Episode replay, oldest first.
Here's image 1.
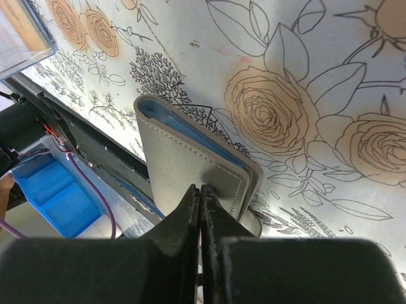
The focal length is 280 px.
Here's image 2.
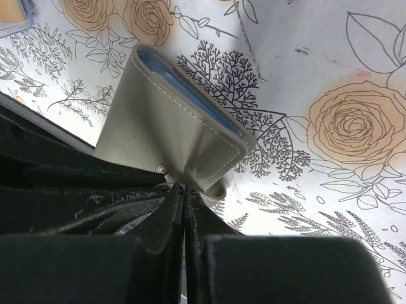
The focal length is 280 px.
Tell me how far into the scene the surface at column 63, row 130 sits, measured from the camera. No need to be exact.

Approx. 9 inches.

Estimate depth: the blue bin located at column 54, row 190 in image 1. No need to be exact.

Approx. 28 inches.

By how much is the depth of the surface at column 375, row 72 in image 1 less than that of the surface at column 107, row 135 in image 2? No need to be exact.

4 inches.

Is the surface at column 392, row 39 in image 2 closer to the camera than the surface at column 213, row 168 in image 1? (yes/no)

Yes.

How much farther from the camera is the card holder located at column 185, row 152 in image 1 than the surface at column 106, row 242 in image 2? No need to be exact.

4 inches.

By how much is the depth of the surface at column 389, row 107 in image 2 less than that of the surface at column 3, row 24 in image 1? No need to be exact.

4 inches.

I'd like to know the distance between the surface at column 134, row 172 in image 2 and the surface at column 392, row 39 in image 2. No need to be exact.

Approx. 5 inches.

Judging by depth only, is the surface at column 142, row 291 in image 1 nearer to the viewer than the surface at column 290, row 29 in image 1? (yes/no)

Yes.

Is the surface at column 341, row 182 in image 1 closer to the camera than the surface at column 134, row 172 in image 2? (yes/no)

Yes.

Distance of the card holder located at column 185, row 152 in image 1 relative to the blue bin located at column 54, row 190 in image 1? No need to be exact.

Approx. 27 inches.

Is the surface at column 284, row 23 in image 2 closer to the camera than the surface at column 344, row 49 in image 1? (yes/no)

No.

